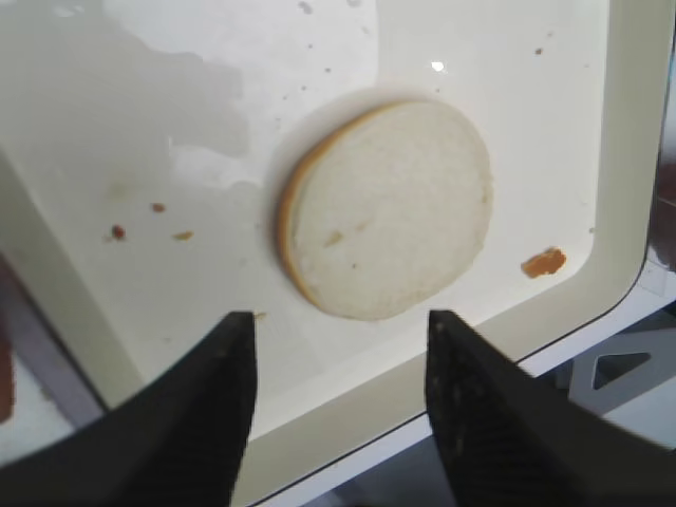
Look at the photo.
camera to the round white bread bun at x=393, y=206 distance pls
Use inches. 8.4 inches.
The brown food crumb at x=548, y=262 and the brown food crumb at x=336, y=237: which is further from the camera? The brown food crumb at x=548, y=262.
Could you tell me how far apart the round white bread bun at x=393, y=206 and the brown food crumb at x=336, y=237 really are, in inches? 1.1 inches.
